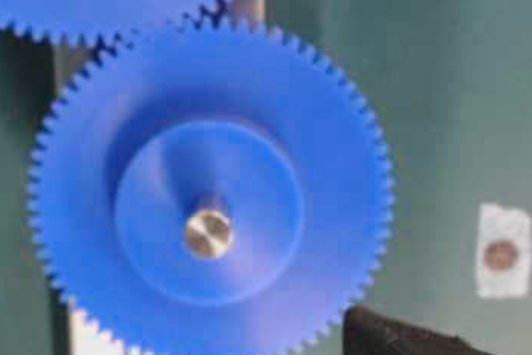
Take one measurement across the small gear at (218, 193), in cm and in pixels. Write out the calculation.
Real size ≈ 10.0 cm
Edges: (31, 172), (391, 214)
Size in pixels = sqrt((391 - 31)^2 + (214 - 172)^2) = 362 px
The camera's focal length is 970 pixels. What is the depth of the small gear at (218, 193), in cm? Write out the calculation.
Depth = focal length * real size / size in pixels = 970 * 10.0 / 362 = 26.8 cm
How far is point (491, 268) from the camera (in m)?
0.328
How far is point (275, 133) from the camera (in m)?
0.261
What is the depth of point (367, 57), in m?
0.306
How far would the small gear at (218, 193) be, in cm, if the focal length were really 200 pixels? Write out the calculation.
Depth = focal length * real size / size in pixels = 200 * 10.0 / 362 = 5.5 cm
